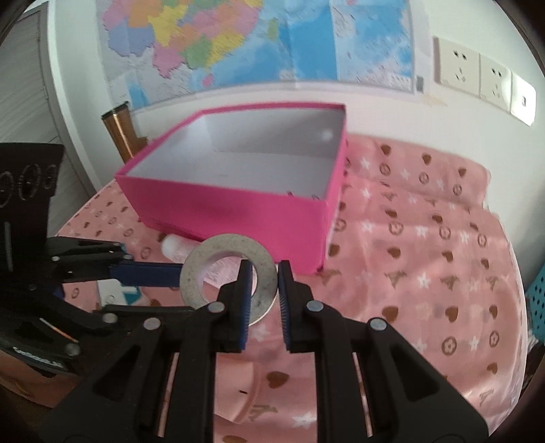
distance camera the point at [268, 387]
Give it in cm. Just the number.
12.9
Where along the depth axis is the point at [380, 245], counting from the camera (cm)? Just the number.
21.7
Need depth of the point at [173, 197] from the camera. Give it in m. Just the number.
0.208
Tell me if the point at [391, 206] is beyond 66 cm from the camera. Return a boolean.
False
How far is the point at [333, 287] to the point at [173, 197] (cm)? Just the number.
18.9
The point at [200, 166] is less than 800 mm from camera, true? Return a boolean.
True
